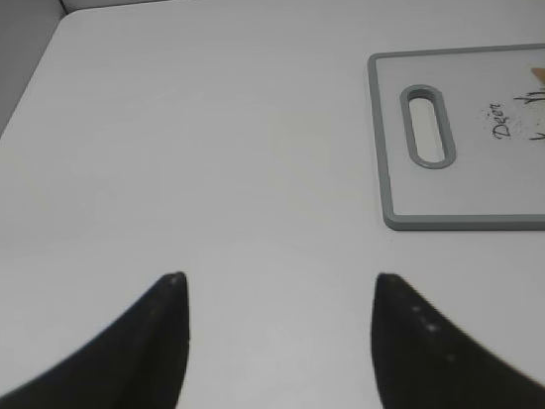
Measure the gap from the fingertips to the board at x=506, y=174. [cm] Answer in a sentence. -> The distance from the fingertips to the board at x=506, y=174 is 34.9 centimetres.
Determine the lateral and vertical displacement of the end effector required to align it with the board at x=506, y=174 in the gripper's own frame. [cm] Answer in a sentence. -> The alignment correction needed for the board at x=506, y=174 in the gripper's own frame is 19.3 centimetres right and 6.6 centimetres down.
